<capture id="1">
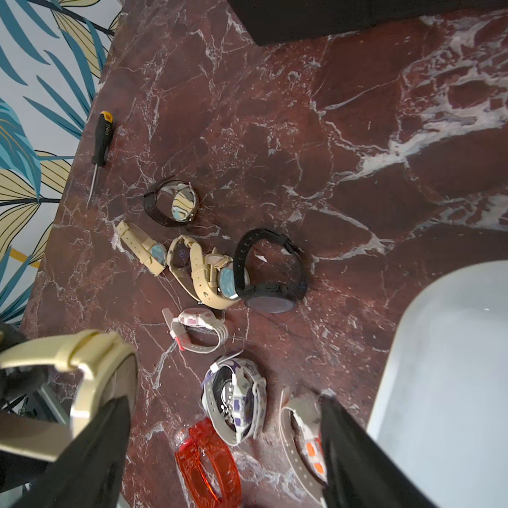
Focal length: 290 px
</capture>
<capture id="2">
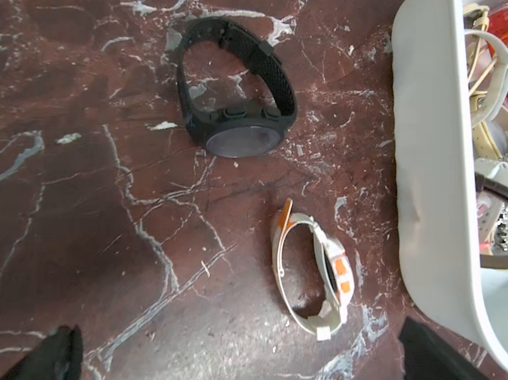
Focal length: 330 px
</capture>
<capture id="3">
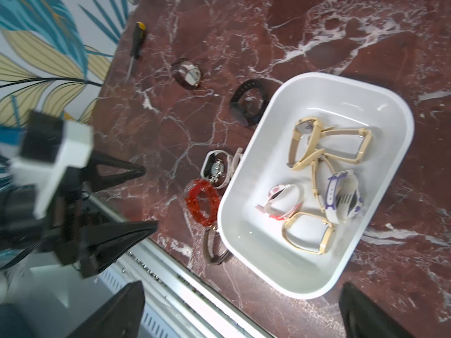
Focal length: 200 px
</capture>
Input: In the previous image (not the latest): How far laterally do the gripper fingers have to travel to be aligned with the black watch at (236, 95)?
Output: Left: 0.1 inches
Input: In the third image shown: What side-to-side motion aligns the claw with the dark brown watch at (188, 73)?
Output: Left: 4.1 inches
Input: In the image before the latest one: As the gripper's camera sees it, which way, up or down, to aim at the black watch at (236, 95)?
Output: Up
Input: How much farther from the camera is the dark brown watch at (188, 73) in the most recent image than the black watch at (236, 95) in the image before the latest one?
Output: 8.4 inches
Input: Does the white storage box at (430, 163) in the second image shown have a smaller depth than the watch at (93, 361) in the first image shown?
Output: No
